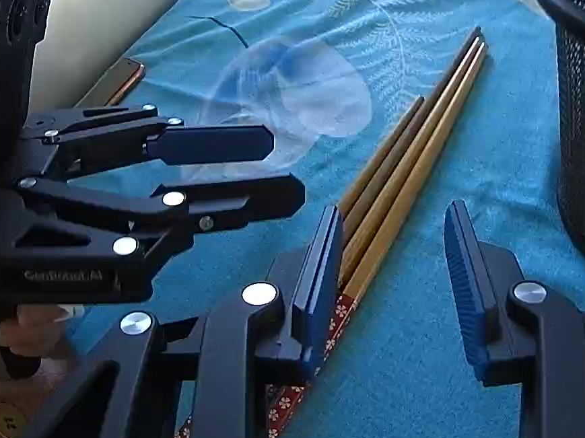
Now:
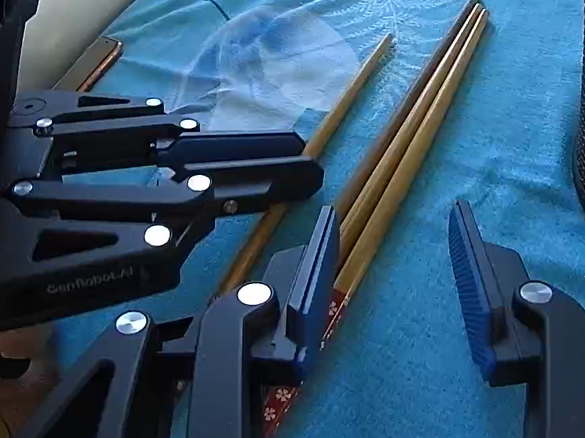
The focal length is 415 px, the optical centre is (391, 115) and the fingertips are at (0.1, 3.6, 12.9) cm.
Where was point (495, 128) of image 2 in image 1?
[489, 154]
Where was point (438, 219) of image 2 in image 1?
[437, 234]
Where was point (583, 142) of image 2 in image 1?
[564, 169]
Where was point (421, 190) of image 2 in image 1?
[422, 209]
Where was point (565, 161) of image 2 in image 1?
[550, 184]
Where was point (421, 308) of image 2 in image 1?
[420, 312]
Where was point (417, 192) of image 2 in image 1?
[420, 210]
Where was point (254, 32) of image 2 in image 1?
[271, 60]
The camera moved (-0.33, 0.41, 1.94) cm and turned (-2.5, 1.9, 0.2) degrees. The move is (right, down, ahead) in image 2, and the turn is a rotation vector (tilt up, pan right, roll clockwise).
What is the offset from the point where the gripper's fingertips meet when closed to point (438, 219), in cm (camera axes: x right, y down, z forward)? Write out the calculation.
In image 1: (437, 234)
Lens distortion: small
Without the rotation = (437, 234) rotated by (2.5, -1.9, -0.2) degrees = (423, 214)
Parallax in x = 423 − 438 = -15 px
Pixels from centre = 423 − 391 = 32 px
Depth = (focal length × move right − pixels from centre × move ahead) ÷ parallax = (415 × (-0.33) − 32 × 1.94) ÷ (-15) = (-136.95 − 62.08) ÷ (-15) = -199.03 ÷ (-15) = 13.3 cm
Right of the camera = (x − centre x) × depth ÷ focal length = (438 − 391) × 13.3 ÷ 415 = 1.5 cm
Down from the camera = (y − centre y) × depth ÷ focal length = (219 − 115) × 13.3 ÷ 415 = 3.3 cm
From the fingertips = (right, down, depth) − fingertips = (1.5, 3.3, 13.3) − (0.1, 3.6, 12.9) = (1.4, -0.3, 0.4) cm
Would the fingertips close on that exact spot? yes
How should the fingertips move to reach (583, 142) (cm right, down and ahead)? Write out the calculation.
In image 1: (564, 169)
Lens distortion: noticeable, but triangulation still works here
Without the rotation = (564, 169) rotated by (2.5, -1.9, -0.2) degrees = (547, 150)
Parallax in x = 547 − 583 = -36 px
Pixels from centre = 547 − 391 = 156 px
Depth = (focal length × move right − pixels from centre × move ahead) ÷ parallax = (415 × (-0.33) − 156 × 1.94) ÷ (-36) = (-136.95 − 302.64) ÷ (-36) = -439.59 ÷ (-36) = 12.2 cm
Right of the camera ≈ 6.1 cm
Down from the camera ≈ 0.9 cm
From the fingertips = (right, down, depth) − fingertips = (6.1, 0.9, 12.2) − (0.1, 3.6, 12.9) = (6.0, -2.7, -0.7) cm
Would the fingertips close on that exact spot? no
